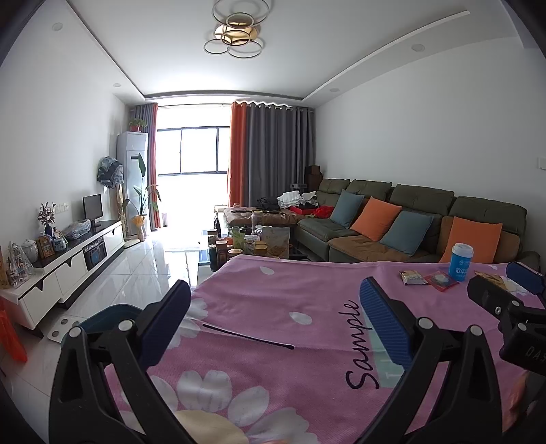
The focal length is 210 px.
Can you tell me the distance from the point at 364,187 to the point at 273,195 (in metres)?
1.92

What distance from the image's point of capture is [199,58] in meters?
1.82

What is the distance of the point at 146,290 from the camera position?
1.52m

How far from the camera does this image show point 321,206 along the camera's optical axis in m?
2.95

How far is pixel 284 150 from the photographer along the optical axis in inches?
149.15

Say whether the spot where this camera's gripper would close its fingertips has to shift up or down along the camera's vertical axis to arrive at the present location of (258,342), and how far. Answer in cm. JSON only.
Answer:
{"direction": "down", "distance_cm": 11.4}

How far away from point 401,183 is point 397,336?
7.644 ft

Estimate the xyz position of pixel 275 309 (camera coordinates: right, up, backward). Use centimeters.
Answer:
(0.1, -13.5, -29.9)

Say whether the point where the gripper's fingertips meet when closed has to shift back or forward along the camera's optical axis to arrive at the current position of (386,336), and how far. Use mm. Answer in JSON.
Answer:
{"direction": "back", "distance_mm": 58}

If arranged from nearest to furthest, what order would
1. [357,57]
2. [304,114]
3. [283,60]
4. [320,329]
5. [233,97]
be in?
[320,329], [357,57], [283,60], [233,97], [304,114]

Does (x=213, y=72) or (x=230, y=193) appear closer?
(x=213, y=72)

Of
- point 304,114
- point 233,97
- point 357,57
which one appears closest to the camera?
point 357,57

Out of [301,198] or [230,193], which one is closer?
[301,198]

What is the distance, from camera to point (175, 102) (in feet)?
10.12

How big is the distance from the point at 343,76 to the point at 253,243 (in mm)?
2517

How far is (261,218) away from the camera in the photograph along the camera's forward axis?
1987mm

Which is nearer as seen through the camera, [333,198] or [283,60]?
[283,60]

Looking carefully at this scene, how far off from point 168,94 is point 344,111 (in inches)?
115.02

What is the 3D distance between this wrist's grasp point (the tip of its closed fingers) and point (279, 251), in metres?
1.09

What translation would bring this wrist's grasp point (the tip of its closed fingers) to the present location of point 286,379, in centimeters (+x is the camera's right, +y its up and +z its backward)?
(1.1, -12.7, -3.8)

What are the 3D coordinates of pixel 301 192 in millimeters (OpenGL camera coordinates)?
(469, 489, -3714)

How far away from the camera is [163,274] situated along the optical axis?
187.9 centimetres

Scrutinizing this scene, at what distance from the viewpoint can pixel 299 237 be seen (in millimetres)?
2460

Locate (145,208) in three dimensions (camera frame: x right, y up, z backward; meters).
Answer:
(-2.142, 0.188, -2.988)

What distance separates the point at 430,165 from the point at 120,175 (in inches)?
149.39

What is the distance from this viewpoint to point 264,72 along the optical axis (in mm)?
2391

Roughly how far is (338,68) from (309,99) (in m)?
1.21
